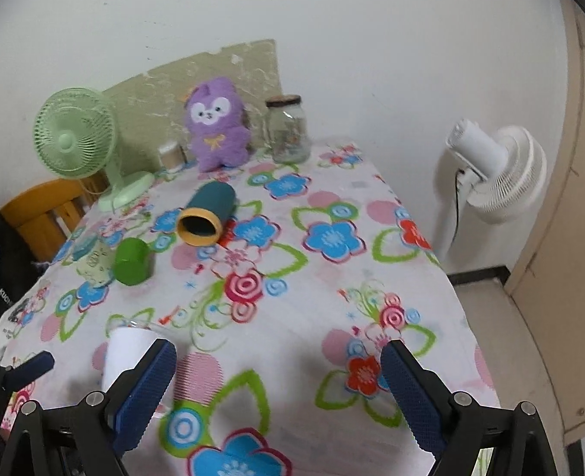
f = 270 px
[request] I need to know: is the cup at <125, 353> nearer the camera than the spot at pixel <130, 255> is? Reply YES or NO.
[reply] YES
[request] delta depth the spot at pixel <110, 87> vs the spot at pixel <105, 275>?
[reply] 17.8 centimetres
[request] How far into the scene is the spot at pixel <122, 301>, counting from the camera?
[reply] 29.8 centimetres
[request] How far is the spot at pixel <428, 153> from where the picture was taken?
[reply] 69.0 centimetres
[request] Is the spot at pixel <315, 334> less than 50 centimetres away from where the picture was taken? Reply YES or NO.
[reply] YES
[request] The spot at pixel <354, 463> — depth?
[reply] 14.1 centimetres
